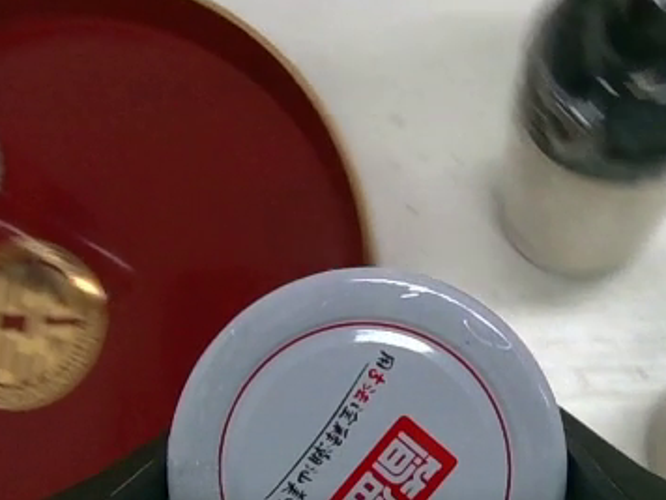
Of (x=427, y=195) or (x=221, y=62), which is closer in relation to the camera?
(x=427, y=195)

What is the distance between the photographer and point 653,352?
0.269 metres

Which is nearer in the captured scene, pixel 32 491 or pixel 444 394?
pixel 444 394

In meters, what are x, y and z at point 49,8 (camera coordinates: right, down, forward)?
(-0.125, -0.106, 0.352)

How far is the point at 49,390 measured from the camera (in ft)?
0.986

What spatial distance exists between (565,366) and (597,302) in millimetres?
28

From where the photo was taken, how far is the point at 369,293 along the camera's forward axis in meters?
0.113

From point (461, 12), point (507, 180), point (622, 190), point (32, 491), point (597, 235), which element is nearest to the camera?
point (622, 190)

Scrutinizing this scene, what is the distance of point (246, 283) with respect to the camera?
0.989 ft

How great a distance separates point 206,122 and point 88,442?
0.461 feet

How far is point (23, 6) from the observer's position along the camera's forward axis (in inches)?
13.86

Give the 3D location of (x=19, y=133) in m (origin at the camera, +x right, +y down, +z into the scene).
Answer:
(-0.135, -0.049, 0.339)

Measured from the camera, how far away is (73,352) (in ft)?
0.996

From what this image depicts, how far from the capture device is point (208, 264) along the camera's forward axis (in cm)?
30.7

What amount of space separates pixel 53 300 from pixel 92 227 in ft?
0.112

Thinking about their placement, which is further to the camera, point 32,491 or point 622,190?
point 32,491

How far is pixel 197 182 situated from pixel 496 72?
0.134 meters

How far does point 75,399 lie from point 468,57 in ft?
0.706

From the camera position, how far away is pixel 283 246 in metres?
0.304

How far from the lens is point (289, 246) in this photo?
0.995 ft

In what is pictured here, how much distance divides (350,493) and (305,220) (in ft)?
0.677

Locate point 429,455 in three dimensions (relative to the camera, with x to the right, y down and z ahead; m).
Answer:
(0.014, 0.030, 0.104)

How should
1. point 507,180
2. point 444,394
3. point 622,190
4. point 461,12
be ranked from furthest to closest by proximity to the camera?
point 461,12
point 507,180
point 622,190
point 444,394
